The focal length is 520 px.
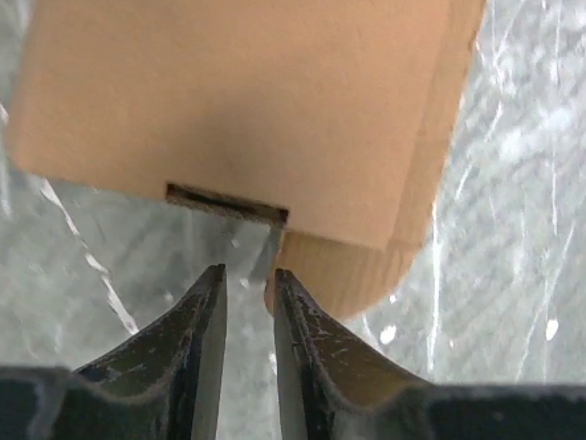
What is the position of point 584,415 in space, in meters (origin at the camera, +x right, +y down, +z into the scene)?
(0.018, 0.012, 0.033)

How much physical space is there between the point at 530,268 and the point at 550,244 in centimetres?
1.7

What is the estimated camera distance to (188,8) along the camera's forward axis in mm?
104

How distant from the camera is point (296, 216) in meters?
0.123

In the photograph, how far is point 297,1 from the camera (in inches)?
4.50

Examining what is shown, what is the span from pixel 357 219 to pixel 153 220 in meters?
0.068

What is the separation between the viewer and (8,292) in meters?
0.144

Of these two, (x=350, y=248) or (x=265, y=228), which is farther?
(x=265, y=228)

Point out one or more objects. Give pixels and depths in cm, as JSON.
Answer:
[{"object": "paper box", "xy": [243, 52], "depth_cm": 11.1}]

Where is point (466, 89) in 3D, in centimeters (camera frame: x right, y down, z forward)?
(7.1, -5.4, 21.8)

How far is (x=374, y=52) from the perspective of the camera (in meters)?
0.125

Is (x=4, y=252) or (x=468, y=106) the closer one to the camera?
(x=4, y=252)

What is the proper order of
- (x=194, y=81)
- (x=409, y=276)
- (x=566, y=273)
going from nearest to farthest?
(x=194, y=81) → (x=409, y=276) → (x=566, y=273)

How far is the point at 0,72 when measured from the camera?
0.134 meters

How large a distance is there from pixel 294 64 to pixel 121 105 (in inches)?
1.56

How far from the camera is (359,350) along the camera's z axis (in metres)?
0.092

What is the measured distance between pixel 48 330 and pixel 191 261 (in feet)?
0.159

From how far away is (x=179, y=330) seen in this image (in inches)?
3.78
